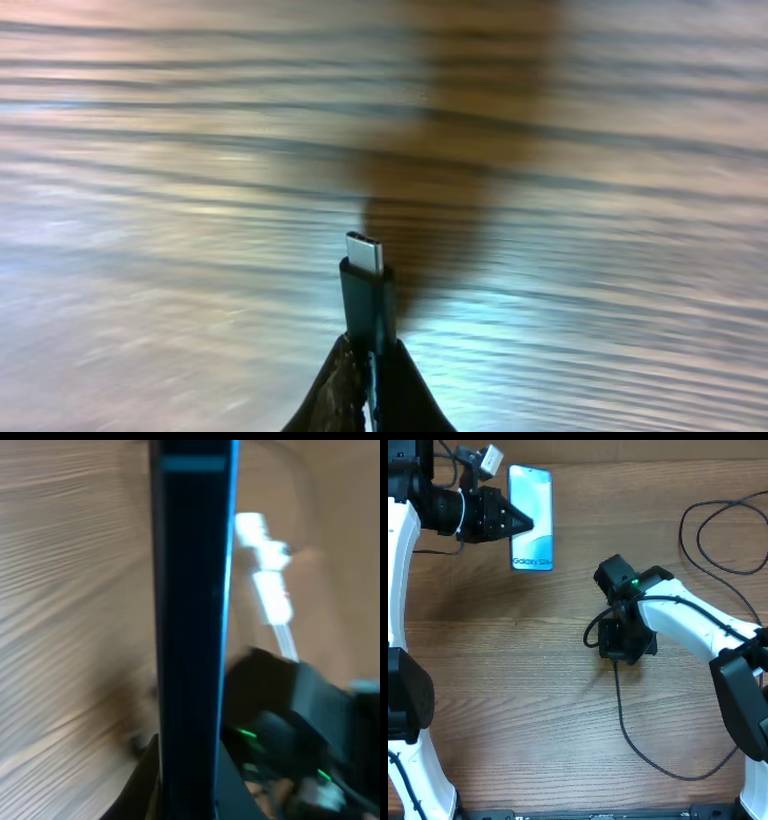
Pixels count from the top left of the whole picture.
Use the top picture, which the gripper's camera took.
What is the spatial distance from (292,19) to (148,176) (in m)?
0.053

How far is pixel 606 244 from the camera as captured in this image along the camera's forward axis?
0.082 meters

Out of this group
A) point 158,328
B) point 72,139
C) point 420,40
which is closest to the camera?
point 420,40

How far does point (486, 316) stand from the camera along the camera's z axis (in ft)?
0.318

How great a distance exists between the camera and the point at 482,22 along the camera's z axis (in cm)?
6.6

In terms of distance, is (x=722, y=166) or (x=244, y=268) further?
(x=244, y=268)

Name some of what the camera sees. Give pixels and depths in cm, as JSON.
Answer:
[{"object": "charger", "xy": [364, 285], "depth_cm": 8.3}]

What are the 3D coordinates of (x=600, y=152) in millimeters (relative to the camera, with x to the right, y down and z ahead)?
(42, -12, 73)

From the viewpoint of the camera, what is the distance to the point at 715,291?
0.083m

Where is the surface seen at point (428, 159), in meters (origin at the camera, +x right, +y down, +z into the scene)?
(0.010, -0.011, 0.080)

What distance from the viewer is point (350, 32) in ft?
0.230

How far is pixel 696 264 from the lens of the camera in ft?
0.265

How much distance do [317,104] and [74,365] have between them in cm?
14.1

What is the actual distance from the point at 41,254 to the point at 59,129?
4.7cm

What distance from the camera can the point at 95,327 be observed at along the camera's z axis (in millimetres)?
127

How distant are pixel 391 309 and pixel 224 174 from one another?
49mm

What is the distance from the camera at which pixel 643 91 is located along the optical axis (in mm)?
67

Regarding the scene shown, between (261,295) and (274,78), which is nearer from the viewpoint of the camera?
(274,78)
